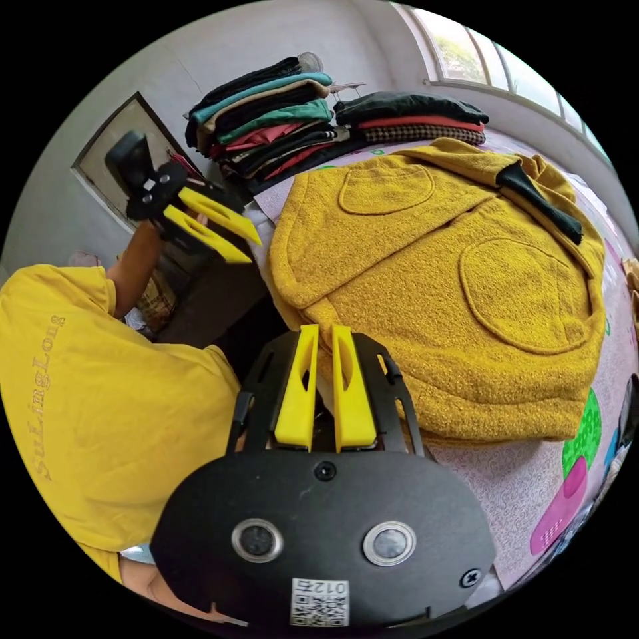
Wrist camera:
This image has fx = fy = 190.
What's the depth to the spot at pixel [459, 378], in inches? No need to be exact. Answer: 5 in
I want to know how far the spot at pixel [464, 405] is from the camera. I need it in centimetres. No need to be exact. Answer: 11 cm
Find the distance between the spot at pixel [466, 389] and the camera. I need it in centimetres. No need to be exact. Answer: 11 cm
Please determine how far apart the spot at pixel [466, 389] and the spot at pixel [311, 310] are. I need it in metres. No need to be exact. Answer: 0.16 m
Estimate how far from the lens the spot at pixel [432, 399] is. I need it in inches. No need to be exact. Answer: 5 in
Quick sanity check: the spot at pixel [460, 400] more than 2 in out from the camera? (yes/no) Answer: yes
